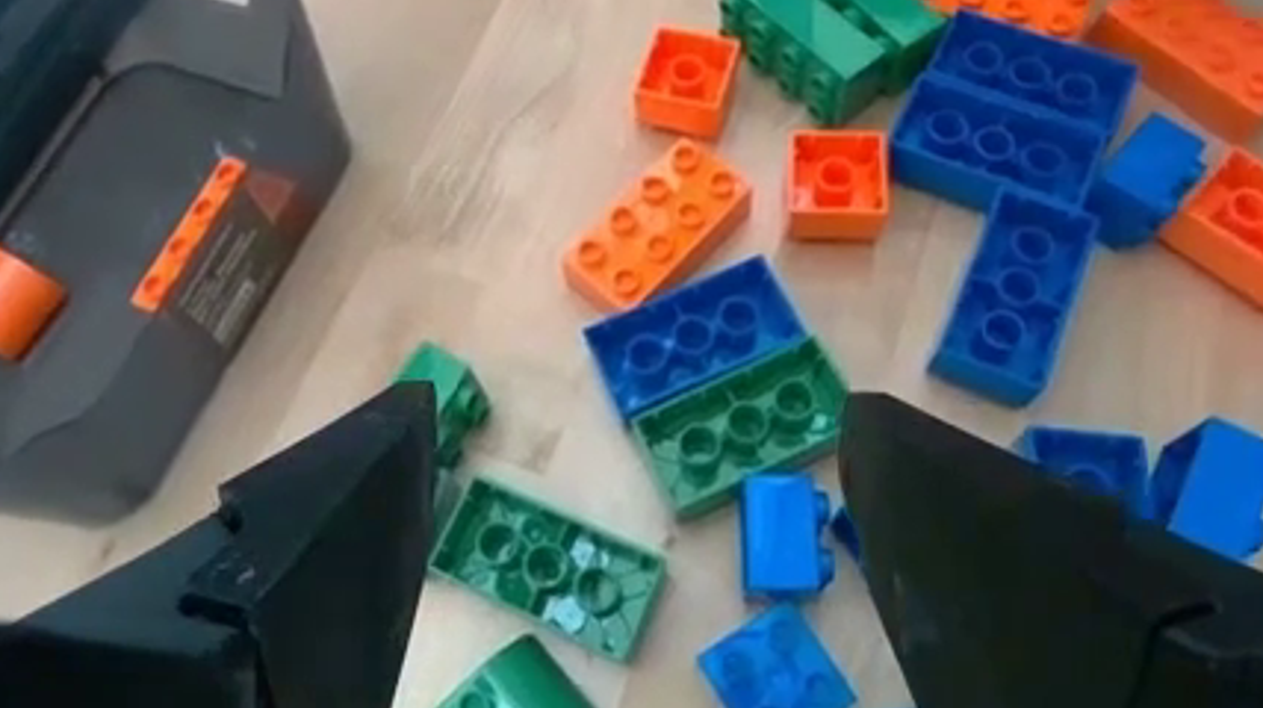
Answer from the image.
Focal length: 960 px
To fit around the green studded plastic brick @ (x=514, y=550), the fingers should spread 1.2 in.
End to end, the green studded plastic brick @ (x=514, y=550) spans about 2.6 in.
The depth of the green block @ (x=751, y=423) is 12.0 in.
